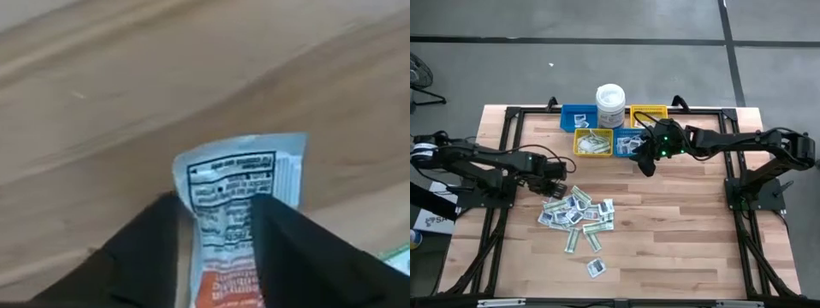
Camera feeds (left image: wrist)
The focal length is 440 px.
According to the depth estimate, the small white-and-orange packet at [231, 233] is 10 cm from the camera.
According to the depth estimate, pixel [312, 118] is 9 cm from the camera.
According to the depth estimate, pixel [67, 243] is 10 cm from the camera.
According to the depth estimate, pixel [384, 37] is 8 cm from the camera.
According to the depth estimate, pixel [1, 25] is 8 cm from the camera.
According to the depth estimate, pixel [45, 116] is 9 cm from the camera.
